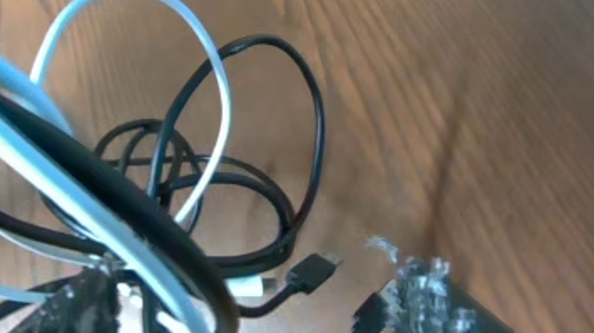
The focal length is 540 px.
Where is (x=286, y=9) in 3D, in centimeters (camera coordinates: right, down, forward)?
(-0.9, -13.2, 45.0)

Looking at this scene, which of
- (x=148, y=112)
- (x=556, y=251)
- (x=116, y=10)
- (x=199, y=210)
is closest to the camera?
(x=556, y=251)

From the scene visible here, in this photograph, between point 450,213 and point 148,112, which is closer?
point 450,213

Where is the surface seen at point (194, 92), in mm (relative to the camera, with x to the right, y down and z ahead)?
(-83, -60, 434)

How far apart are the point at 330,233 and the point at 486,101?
0.483ft

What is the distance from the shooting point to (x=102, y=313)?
9.0cm

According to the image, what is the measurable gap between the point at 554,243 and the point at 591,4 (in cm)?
18.7

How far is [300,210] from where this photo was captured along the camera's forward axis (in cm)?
38.6

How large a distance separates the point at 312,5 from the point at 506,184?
0.669 ft

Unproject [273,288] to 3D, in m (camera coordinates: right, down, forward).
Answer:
(-0.017, 0.081, 0.373)

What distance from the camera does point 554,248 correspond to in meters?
0.364

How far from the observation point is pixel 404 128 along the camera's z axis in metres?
0.402

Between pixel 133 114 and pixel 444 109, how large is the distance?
242 millimetres

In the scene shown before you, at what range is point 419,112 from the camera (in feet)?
1.328

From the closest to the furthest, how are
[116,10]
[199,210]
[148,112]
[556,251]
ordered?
[556,251], [199,210], [148,112], [116,10]

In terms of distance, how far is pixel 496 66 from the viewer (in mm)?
411

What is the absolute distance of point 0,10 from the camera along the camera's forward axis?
1.609 feet

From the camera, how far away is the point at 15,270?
0.400 m

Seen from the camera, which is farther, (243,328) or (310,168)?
(310,168)

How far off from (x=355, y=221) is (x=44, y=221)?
0.237 meters

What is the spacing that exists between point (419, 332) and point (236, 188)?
0.317 m

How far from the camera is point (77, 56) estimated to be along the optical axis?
1.511 feet

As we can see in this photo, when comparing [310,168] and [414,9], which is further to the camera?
[414,9]
